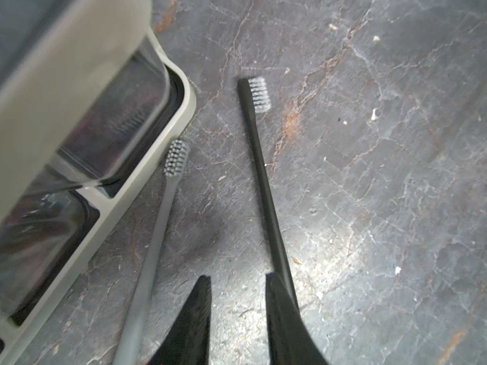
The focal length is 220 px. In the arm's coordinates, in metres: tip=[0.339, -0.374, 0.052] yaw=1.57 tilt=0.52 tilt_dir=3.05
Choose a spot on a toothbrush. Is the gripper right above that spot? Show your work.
Toothbrush: pixel (128, 350)
Spot straight below the gripper: (234, 255)
Gap right in the image: about -0.062 m
Gap up in the image: about -0.049 m
Image right, in the arm's axes = (cos(yaw), sin(yaw)) = (cos(1.57), sin(1.57)) = (0.001, 1.000)
Image up, in the arm's axes = (-sin(yaw), cos(yaw)) = (-1.000, 0.001)
Move = gap right * image right + gap up * image up = -0.062 * (0.001, 1.000) + (-0.049) * (-1.000, 0.001) = (0.049, -0.062) m
Goal = tip + move = (0.339, -0.374) + (0.049, -0.062) = (0.388, -0.436) m
Distance to move = sqrt(0.049^2 + (-0.062)^2) = 0.079 m
Lined up (within 0.02 m)? 0.079 >= 0.02, so no
